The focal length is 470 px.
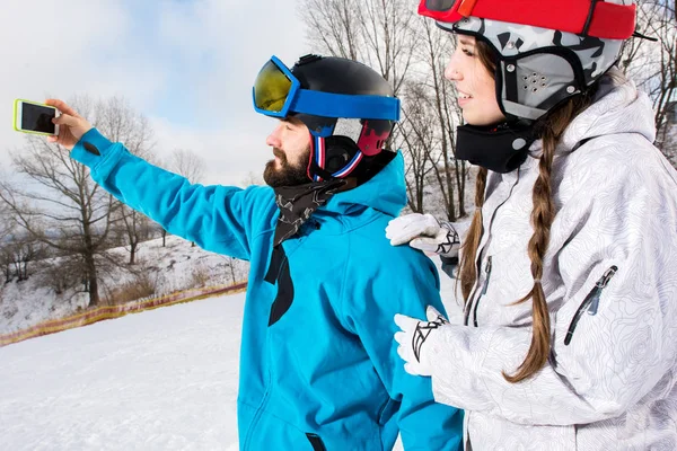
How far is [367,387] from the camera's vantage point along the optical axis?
1551mm

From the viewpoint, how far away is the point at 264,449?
1.61 meters

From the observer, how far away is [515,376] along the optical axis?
0.95m

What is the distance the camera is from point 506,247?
1.16m

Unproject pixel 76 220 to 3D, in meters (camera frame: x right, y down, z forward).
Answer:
(-13.51, -0.26, 23.95)

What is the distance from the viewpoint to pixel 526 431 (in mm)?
1083

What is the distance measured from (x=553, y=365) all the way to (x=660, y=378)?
0.21 m

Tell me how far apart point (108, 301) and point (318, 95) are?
19.3m

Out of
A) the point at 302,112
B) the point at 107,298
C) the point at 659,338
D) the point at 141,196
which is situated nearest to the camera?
the point at 659,338

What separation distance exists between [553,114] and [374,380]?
3.23ft

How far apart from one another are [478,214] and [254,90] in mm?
1024

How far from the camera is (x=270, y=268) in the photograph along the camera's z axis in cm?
177

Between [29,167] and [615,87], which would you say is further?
[29,167]

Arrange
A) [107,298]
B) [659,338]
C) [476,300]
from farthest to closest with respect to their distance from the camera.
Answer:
[107,298]
[476,300]
[659,338]

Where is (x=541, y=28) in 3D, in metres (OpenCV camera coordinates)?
(0.48, -0.46, 1.09)

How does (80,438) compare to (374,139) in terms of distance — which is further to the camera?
(80,438)

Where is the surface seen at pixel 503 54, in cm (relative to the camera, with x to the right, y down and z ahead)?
(40, -42, 114)

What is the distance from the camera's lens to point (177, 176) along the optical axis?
2.21m

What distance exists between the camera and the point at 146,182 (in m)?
2.12

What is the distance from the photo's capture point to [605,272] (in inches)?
33.5

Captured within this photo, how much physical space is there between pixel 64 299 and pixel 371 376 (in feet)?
88.9

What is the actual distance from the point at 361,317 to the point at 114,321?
9621 mm

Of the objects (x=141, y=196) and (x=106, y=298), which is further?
(x=106, y=298)
